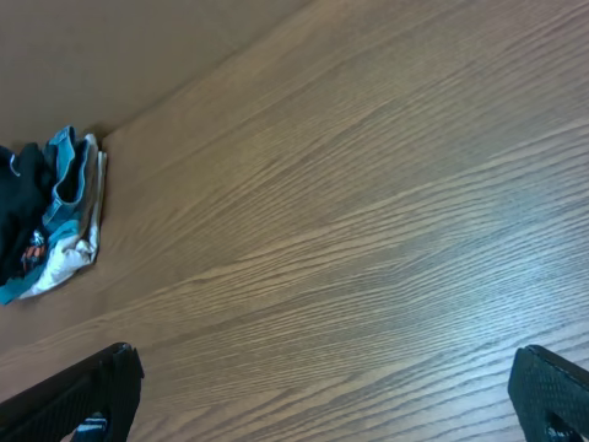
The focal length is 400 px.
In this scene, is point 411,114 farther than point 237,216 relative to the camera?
No

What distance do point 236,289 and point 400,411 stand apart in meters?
0.24

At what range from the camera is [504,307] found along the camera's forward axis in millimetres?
320

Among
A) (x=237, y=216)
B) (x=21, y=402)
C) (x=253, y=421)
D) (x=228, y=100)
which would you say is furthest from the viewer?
(x=228, y=100)

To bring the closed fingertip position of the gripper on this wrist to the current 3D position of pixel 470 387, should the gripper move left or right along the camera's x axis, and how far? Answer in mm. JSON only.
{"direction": "right", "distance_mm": 137}

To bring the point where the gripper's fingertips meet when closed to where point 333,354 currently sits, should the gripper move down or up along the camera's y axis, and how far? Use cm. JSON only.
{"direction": "down", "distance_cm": 9.8}

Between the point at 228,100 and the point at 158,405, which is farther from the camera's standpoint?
the point at 228,100

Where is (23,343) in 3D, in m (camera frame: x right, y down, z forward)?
(-0.467, 0.212, 0.723)

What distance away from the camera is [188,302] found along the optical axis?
53.2 centimetres

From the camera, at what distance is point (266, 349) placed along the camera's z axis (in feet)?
1.44

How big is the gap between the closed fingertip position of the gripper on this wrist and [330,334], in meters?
0.32

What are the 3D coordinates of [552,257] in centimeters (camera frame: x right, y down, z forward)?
(21.4, 3.0, 31.2)

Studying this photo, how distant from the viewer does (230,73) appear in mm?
667

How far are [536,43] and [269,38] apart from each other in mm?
400

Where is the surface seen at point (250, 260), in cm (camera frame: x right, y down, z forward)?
(-5.2, 4.9, 49.6)

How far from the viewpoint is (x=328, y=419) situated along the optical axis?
14.69 inches

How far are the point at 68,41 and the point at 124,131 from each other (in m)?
0.19

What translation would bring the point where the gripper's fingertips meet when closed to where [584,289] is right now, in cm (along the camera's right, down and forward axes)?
(22.0, 1.9, 19.8)

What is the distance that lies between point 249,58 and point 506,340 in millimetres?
552

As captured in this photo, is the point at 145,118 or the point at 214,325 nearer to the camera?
the point at 214,325

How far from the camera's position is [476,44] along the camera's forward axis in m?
0.42

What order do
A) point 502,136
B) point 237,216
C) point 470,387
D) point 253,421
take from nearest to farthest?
1. point 470,387
2. point 502,136
3. point 253,421
4. point 237,216

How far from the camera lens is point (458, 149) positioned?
0.39m

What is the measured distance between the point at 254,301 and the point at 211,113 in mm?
334

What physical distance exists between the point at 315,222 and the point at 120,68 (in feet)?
1.52

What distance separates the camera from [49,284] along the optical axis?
703 millimetres

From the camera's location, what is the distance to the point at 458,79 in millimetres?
420
